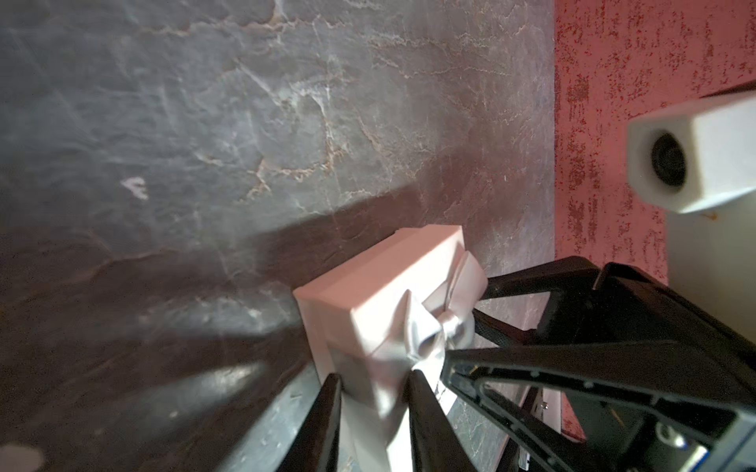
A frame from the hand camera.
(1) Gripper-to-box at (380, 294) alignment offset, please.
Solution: 0.2 cm to the right; 3.4 cm up
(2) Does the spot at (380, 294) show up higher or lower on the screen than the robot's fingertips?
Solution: higher
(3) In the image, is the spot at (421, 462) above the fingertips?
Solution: no
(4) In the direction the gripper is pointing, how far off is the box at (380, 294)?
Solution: 0.6 cm
